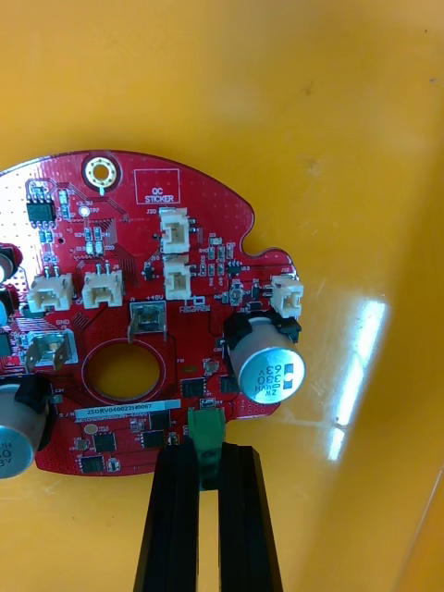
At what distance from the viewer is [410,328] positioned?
0.113m

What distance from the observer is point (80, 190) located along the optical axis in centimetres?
8.0

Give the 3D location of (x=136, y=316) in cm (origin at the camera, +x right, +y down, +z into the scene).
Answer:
(-1.9, 0.7, 9.0)

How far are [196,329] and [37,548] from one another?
3.45 inches

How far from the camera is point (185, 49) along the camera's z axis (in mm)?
85

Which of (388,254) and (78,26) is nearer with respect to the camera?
(78,26)

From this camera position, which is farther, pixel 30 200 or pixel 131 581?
pixel 131 581

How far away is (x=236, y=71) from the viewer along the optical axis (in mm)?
88

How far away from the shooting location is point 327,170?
0.318ft

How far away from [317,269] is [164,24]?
0.236 ft

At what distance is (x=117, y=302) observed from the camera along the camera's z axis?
0.084 metres

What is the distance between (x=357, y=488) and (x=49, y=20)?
0.532 feet

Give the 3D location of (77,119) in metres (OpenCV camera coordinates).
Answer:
(-0.032, -0.039, 0.085)

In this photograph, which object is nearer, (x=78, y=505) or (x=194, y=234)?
(x=194, y=234)

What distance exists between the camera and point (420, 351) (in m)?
0.115

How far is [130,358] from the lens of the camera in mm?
95

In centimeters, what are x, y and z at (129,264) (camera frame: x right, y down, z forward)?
(-2.0, -0.5, 8.7)

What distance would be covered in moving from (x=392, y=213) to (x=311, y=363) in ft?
0.163

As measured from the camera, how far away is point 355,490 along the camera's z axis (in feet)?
0.410

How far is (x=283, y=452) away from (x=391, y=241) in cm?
7.4

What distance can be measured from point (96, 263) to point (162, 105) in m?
0.041
